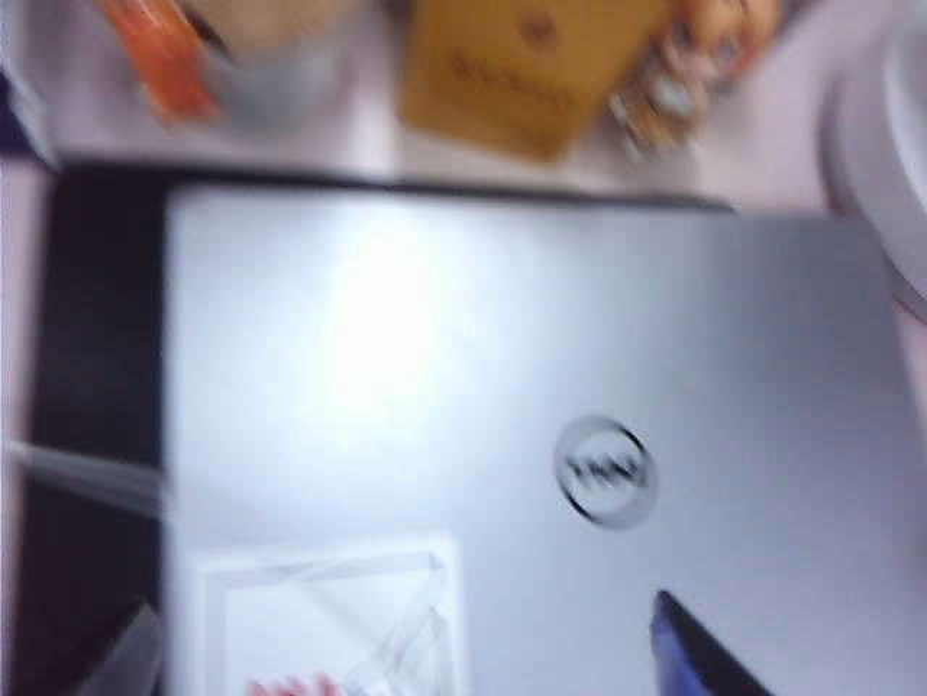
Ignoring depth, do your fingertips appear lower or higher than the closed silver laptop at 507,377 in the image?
lower
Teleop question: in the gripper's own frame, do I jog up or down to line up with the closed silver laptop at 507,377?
down
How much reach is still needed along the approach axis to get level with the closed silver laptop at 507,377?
15.7cm
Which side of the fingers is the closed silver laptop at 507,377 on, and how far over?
2.0cm right
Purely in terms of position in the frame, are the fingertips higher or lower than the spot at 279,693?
higher
